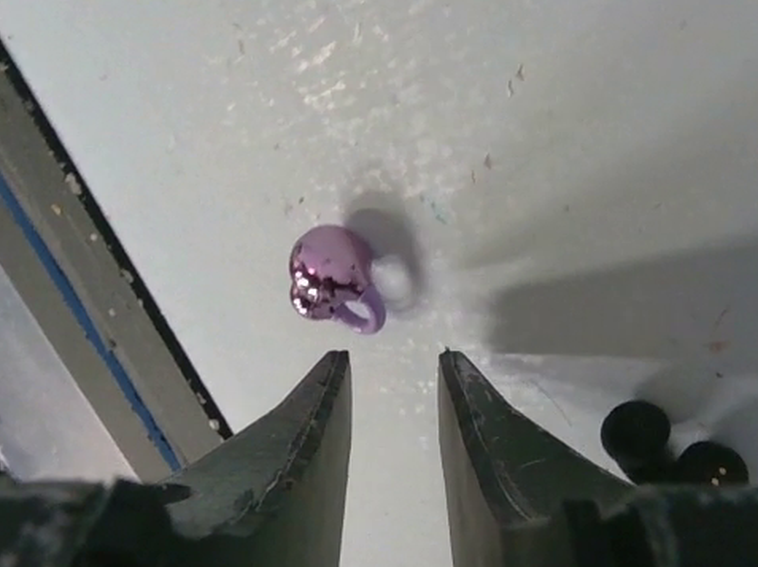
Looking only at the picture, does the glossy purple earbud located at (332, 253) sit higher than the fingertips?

yes

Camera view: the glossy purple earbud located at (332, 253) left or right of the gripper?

left

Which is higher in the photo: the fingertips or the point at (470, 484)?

the fingertips

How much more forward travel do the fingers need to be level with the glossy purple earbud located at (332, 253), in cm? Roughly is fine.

2cm

